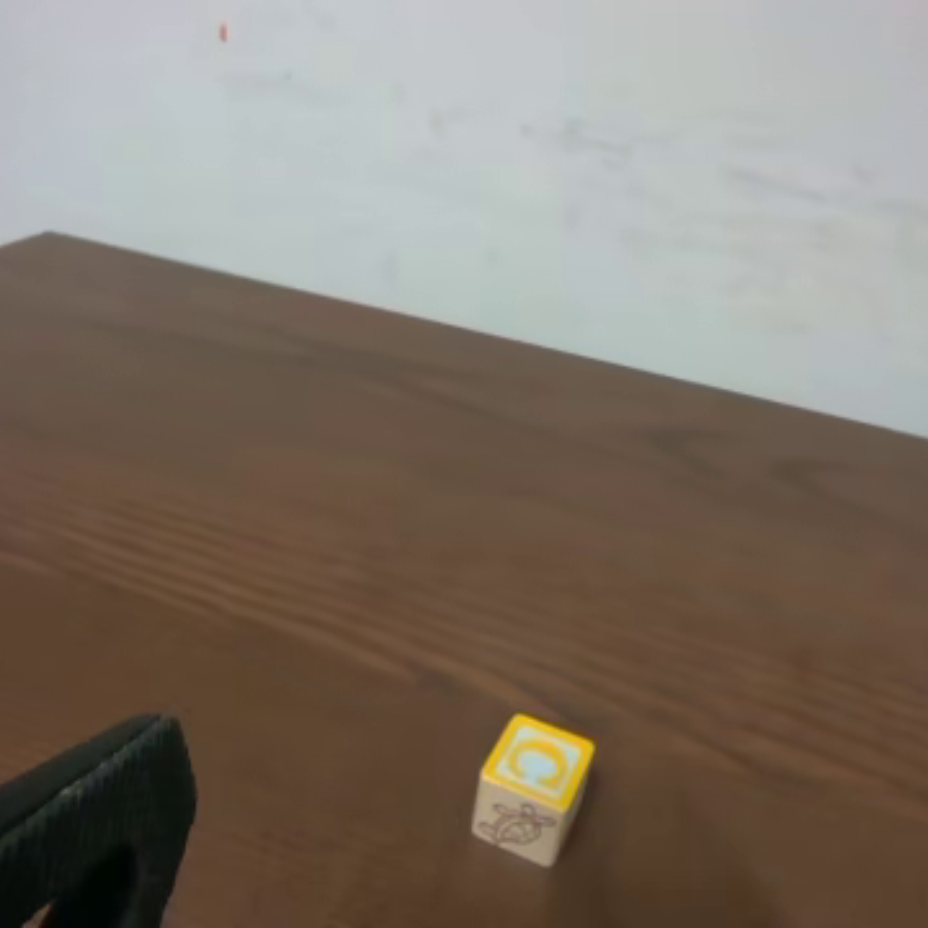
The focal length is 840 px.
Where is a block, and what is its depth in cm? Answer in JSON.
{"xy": [529, 790], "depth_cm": 25.9}
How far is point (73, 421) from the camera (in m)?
0.45
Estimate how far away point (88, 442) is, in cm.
43.0
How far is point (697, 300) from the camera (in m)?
0.62
